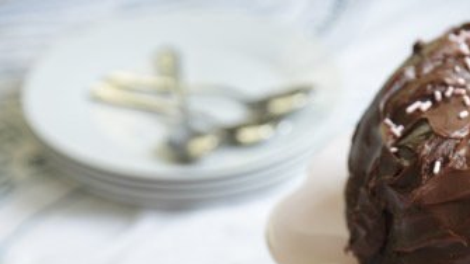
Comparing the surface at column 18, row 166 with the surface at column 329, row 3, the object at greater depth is the surface at column 329, row 3.
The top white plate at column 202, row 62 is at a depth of 95.9 centimeters.
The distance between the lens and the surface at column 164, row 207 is 86.4 centimeters.
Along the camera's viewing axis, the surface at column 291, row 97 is 90.5 centimeters out.
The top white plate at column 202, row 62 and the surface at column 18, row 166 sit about 14.1 centimeters from each other.
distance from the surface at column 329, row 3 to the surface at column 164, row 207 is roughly 26.0 centimeters
